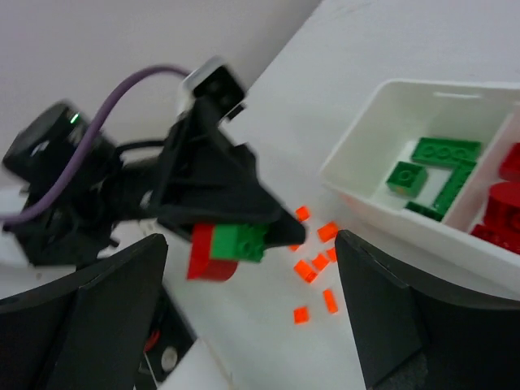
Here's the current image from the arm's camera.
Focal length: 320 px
Should a rope on the green lego at <407, 179> be pulled leftwards to centre it in the frame?

Yes

Were this image turned on its side clockwise, would the small orange lego at <302, 268> be shown below or above the green lego at <407, 179>?

Above

At a constant speed, which of the small orange lego at <302, 268> or the green brick at <233, 241> would the camera reach sooner if heading straight for it?

The green brick

